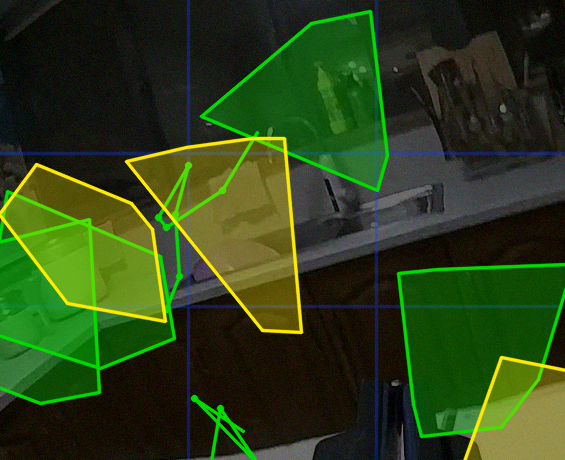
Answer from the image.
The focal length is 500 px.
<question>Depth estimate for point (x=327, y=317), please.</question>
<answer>approx. 126 cm</answer>
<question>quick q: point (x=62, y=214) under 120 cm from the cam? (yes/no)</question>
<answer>no</answer>
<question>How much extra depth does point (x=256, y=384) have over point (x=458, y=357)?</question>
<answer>approx. 19 cm</answer>
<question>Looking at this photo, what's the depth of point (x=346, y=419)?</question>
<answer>approx. 132 cm</answer>
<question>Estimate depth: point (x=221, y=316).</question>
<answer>approx. 135 cm</answer>
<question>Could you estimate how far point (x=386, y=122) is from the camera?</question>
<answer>approx. 163 cm</answer>
